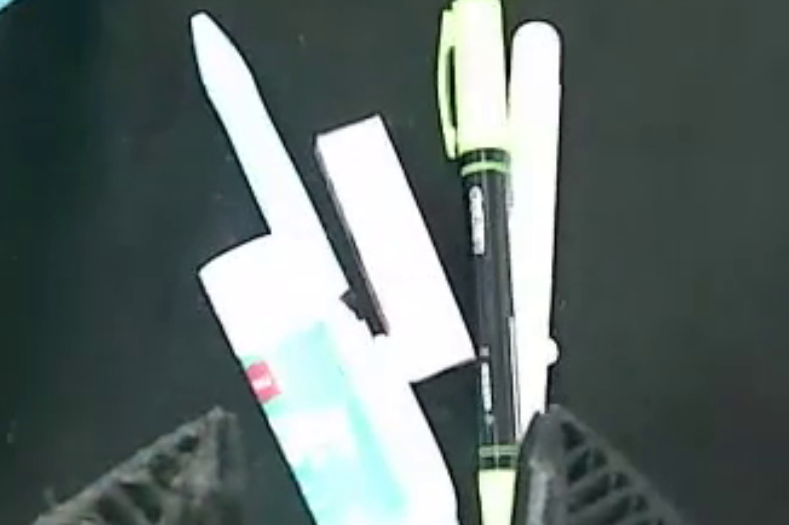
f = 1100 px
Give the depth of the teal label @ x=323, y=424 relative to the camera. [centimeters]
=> 25.9 centimeters
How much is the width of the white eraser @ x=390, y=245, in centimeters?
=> 1.8 centimeters
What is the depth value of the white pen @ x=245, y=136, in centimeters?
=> 27.0 centimeters
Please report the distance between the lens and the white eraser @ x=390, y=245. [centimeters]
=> 26.7 centimeters
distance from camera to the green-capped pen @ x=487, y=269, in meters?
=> 0.265 meters
